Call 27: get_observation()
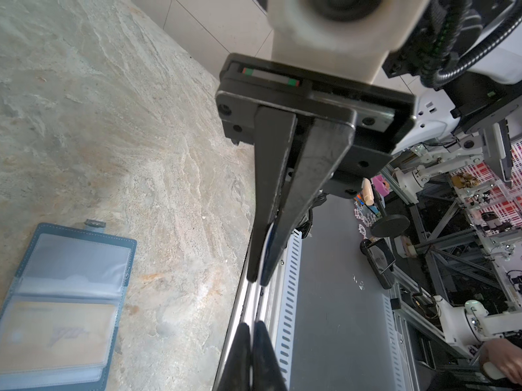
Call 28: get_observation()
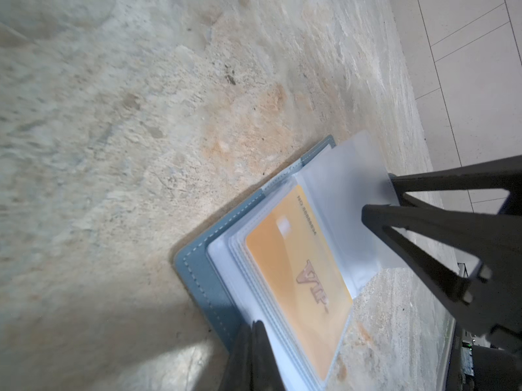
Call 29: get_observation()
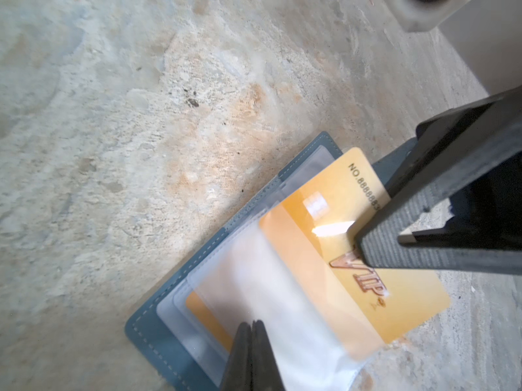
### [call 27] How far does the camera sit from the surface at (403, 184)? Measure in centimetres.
It's 126.7cm away.

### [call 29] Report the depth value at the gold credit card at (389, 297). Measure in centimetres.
It's roughly 9.9cm from the lens.

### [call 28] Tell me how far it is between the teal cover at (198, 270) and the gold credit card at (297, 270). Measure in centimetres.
5.5cm or so.

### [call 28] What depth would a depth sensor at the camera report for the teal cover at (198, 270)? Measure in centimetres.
Around 8.7cm.

